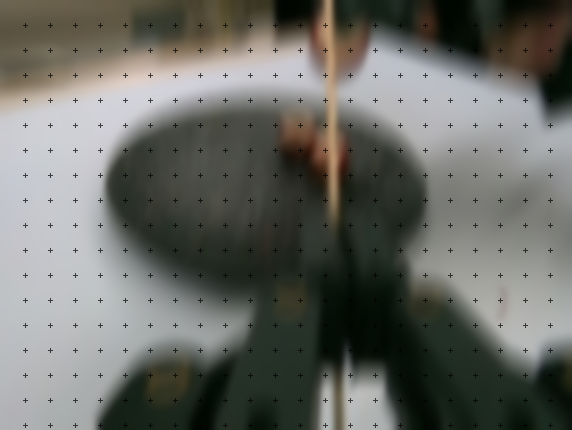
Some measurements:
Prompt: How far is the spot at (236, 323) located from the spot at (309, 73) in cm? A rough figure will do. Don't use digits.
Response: Thirty-six centimetres.

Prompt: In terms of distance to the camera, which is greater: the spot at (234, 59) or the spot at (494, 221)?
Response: The spot at (234, 59).

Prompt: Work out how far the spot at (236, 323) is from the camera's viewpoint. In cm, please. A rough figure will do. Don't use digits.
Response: Nineteen centimetres.

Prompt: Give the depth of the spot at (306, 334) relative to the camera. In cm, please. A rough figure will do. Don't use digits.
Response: Six centimetres.

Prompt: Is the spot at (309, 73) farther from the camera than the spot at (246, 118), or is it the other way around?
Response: The spot at (309, 73).

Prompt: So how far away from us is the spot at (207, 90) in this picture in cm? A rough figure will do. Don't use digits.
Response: Forty-one centimetres.

